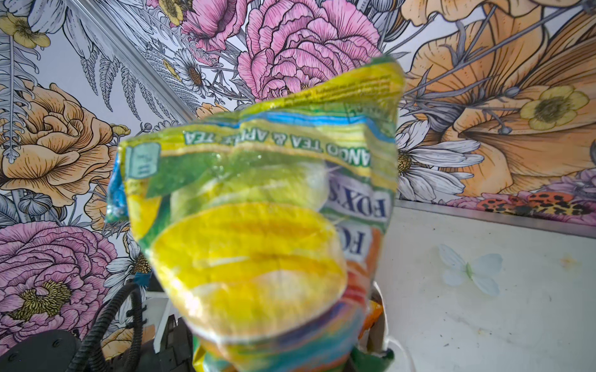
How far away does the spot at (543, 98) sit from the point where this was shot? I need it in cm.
29.9 centimeters.
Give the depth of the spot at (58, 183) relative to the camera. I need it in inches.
20.3 inches.
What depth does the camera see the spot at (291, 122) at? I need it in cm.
7.9 centimeters.
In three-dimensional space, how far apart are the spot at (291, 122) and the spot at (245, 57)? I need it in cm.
46.6 centimeters.
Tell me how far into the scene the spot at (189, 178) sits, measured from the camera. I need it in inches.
2.6 inches.
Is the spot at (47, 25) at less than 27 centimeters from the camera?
No.
